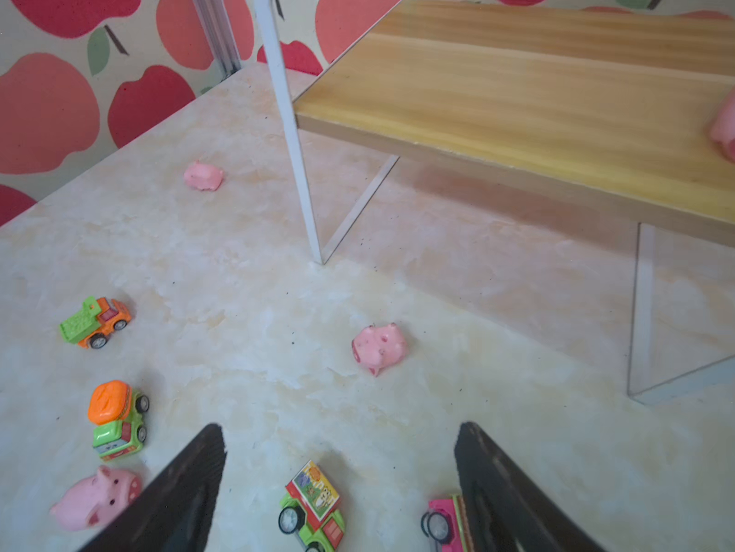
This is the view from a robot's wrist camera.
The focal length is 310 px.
As the image shows it, is the pink car at (443,524) left or right of the striped car at (314,507)? Return JSON. -> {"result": "right"}
As pictured, are the gripper fingers to the left or the right of the pig? Return JSON. -> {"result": "left"}
To place the pink car at (443,524) at the pig, would a person move it down or up in the picture? Return JSON. -> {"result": "up"}
